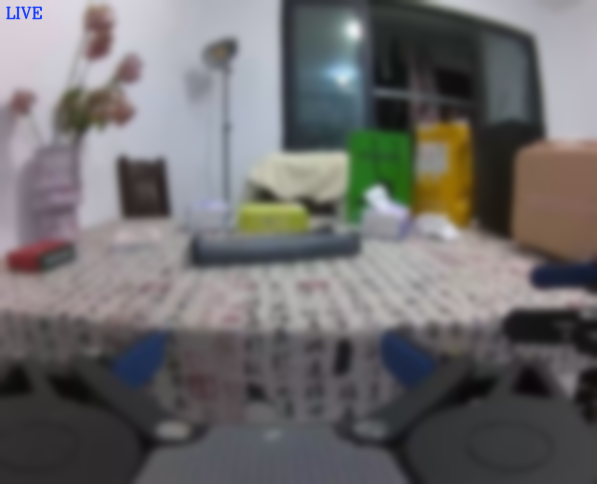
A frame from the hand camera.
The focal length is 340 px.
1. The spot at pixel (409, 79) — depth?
325.9 cm.
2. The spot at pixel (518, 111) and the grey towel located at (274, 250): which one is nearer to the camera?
The grey towel located at (274, 250).
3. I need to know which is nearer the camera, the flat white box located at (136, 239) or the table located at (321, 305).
The table.
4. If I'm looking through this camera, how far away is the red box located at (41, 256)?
45.2 cm.
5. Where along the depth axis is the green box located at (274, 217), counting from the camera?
82.1 cm.
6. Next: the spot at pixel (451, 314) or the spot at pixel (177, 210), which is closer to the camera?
The spot at pixel (451, 314).
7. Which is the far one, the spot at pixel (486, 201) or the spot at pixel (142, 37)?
The spot at pixel (142, 37).
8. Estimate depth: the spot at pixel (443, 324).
33.1 cm.
